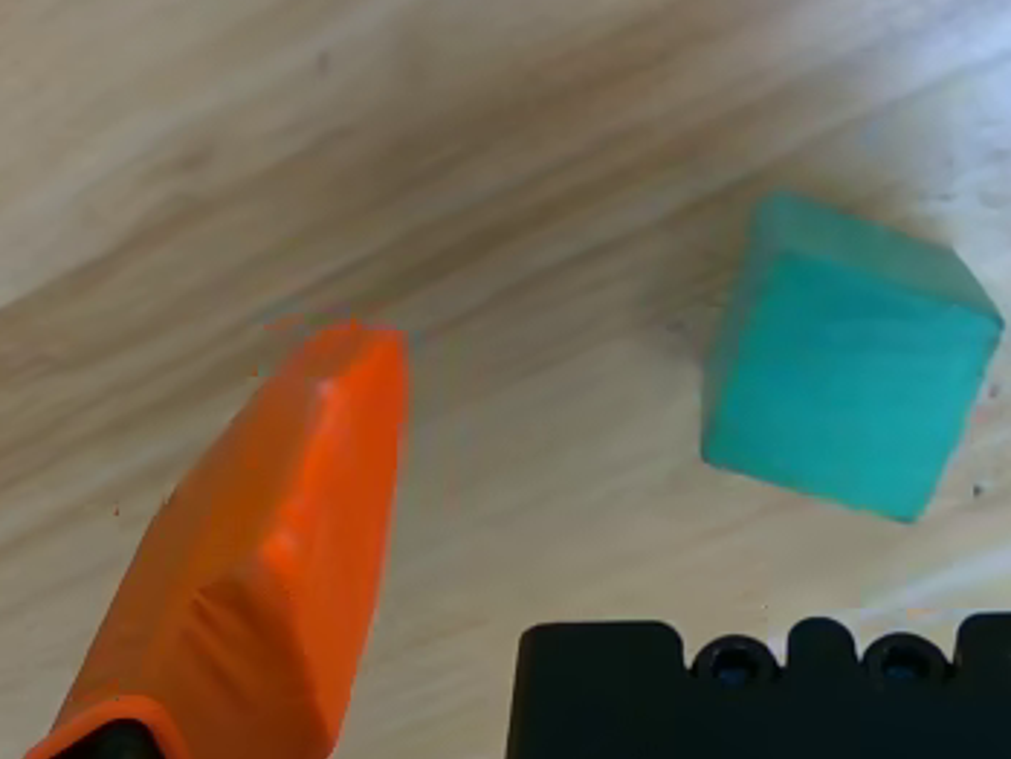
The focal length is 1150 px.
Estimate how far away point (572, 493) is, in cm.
24.3
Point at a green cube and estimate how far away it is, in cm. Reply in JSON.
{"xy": [847, 354], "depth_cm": 18.7}
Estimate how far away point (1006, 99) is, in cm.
21.4
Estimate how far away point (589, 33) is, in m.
0.213
